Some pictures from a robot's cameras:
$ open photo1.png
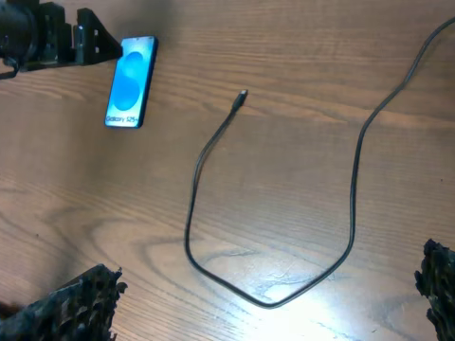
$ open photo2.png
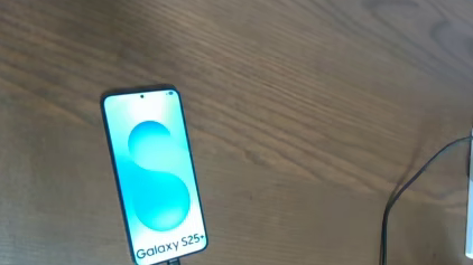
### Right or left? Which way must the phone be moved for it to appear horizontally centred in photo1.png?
Right

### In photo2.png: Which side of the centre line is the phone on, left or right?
Left

